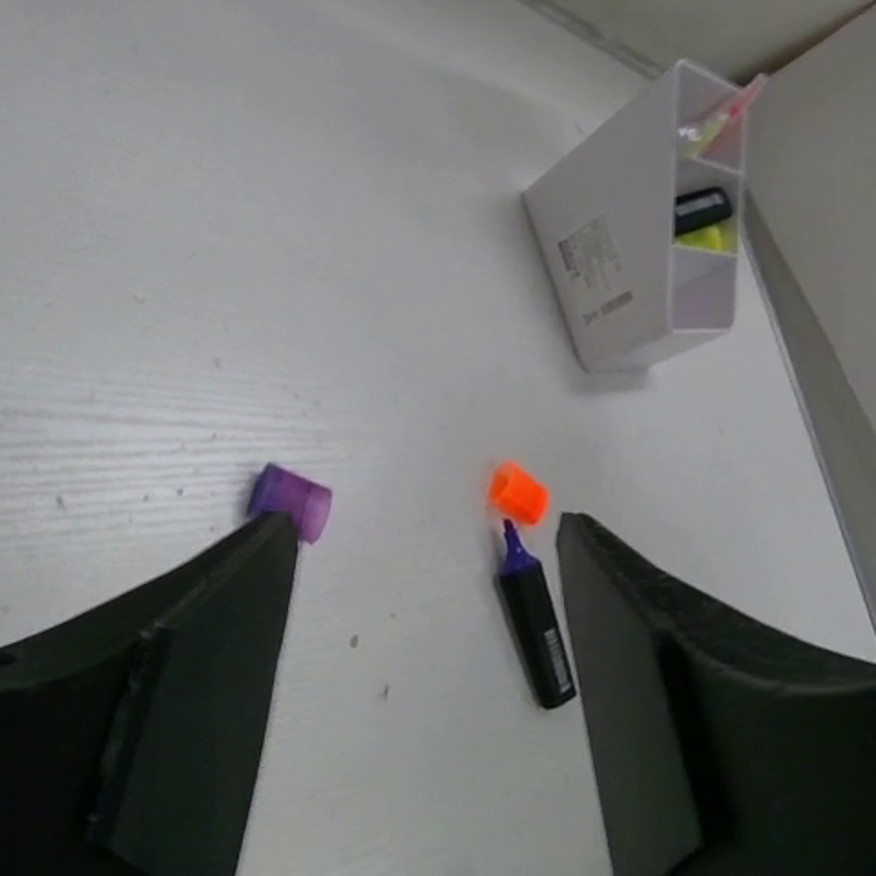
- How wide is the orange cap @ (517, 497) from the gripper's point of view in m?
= 0.035
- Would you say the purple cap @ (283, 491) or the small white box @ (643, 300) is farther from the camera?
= small white box
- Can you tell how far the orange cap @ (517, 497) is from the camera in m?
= 0.393
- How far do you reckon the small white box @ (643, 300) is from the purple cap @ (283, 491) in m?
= 0.264
